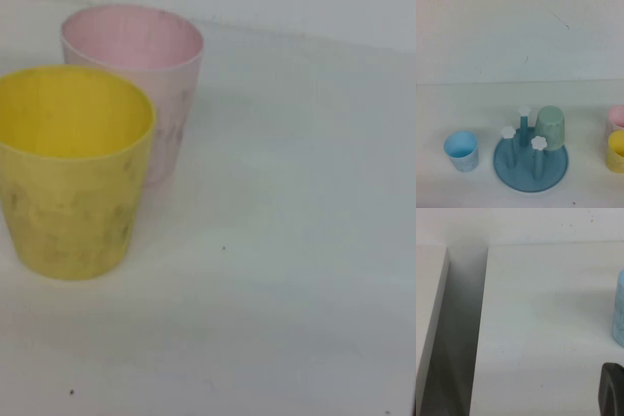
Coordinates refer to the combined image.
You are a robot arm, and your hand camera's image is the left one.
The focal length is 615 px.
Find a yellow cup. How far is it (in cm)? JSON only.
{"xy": [68, 168], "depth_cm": 24.7}
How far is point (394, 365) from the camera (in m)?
0.298
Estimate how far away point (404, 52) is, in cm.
57.4
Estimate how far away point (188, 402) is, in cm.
26.8
